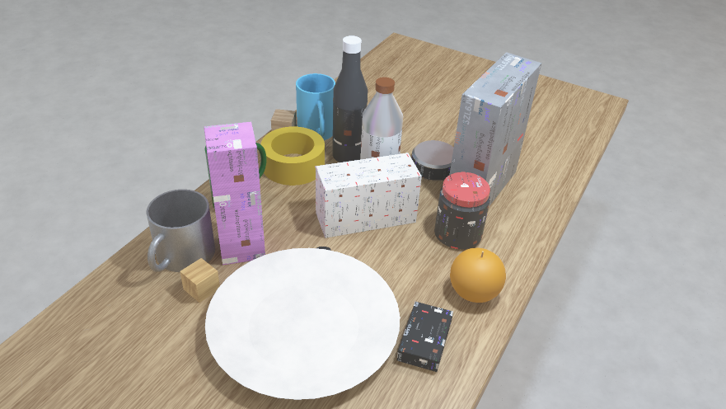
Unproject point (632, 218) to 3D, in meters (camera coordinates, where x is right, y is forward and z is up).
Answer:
(0.989, 2.403, -0.050)

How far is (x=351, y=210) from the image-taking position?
1.025 meters

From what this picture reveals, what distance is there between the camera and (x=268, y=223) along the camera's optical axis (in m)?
1.068

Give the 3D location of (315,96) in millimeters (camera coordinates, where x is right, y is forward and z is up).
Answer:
(-87, 1188, 195)

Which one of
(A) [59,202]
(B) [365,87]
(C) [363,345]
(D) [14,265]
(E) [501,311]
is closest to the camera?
(C) [363,345]

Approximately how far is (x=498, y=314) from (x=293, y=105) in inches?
83.19

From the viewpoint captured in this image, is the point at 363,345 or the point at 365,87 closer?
the point at 363,345

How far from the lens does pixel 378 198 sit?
1.025 metres

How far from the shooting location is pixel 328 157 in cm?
121.2

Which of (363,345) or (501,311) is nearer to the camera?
(363,345)

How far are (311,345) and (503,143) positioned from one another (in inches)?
17.37

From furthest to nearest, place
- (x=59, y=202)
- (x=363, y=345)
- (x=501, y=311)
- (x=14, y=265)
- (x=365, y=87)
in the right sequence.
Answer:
(x=59, y=202) → (x=14, y=265) → (x=365, y=87) → (x=501, y=311) → (x=363, y=345)

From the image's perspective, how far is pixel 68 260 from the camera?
2.129 m

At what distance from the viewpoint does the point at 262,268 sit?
96.6cm

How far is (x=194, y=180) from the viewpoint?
246.9 cm

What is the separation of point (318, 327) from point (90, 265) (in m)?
1.465

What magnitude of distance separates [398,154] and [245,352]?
0.399m

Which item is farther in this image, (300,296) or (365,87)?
(365,87)

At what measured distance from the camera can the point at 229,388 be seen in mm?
829

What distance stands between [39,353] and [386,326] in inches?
17.99

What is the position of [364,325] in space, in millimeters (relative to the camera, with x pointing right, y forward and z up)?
(2, 907, -167)

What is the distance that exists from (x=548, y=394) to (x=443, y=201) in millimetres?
1047

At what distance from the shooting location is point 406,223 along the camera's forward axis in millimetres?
1078
